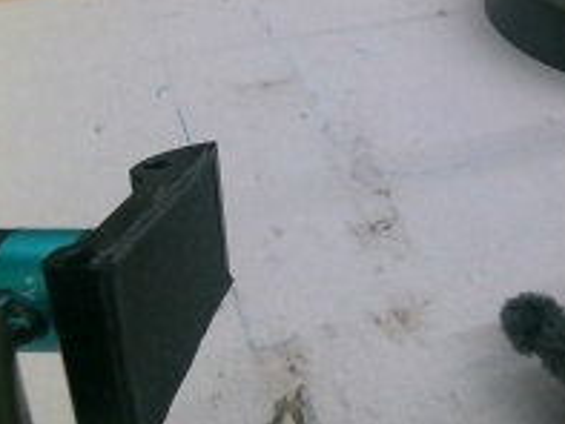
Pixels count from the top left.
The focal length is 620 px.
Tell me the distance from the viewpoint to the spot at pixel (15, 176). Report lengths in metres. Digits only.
0.256

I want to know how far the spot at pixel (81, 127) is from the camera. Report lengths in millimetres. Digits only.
274

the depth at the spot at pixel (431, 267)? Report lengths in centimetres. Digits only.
20.1

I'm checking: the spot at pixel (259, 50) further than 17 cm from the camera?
yes

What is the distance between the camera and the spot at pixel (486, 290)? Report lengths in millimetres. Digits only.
192

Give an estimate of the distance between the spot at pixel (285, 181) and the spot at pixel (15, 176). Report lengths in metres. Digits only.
0.103

